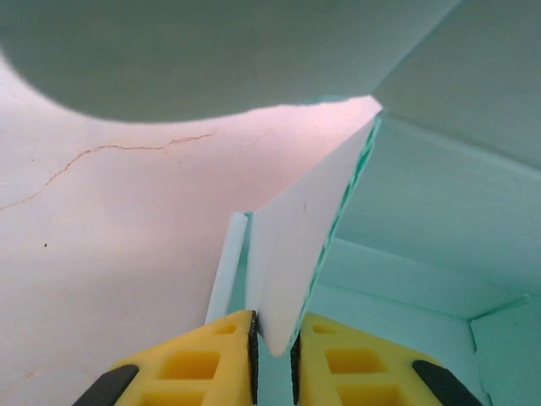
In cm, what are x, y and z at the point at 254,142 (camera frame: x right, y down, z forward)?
(-1.1, -3.8, 21.2)

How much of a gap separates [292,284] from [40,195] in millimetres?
138

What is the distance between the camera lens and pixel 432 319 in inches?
7.04

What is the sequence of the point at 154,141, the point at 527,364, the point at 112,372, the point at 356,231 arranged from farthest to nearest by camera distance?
the point at 154,141 > the point at 527,364 > the point at 356,231 > the point at 112,372

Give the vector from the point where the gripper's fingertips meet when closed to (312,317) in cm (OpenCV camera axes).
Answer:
(0.9, -0.6, -0.9)

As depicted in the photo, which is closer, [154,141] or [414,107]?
[414,107]

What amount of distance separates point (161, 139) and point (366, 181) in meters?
0.14

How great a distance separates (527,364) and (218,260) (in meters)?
0.15

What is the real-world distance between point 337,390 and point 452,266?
0.11 metres

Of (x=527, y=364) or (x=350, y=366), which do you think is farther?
(x=527, y=364)

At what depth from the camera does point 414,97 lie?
0.07m

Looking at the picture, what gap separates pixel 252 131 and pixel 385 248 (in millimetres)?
119

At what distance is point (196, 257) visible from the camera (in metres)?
0.16

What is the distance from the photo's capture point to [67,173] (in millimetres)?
164

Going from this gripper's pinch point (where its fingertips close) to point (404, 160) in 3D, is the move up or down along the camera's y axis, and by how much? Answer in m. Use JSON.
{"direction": "up", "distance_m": 0.046}

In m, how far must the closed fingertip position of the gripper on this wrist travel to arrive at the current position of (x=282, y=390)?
0.07

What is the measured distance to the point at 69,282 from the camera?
5.54 inches

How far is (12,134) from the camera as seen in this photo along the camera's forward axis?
0.17 metres

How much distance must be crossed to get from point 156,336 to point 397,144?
12.2 cm

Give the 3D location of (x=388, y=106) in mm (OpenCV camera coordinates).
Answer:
(24, -20, 69)

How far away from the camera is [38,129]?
6.77 inches

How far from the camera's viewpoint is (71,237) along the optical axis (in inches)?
5.90

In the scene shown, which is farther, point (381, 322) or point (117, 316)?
point (381, 322)

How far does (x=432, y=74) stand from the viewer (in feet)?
0.20

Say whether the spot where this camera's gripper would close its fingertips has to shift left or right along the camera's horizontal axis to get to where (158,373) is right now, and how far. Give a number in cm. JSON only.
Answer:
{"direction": "left", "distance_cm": 2.2}

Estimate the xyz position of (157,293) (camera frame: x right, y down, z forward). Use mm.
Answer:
(-51, 41, 149)

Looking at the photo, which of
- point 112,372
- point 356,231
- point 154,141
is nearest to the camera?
point 112,372
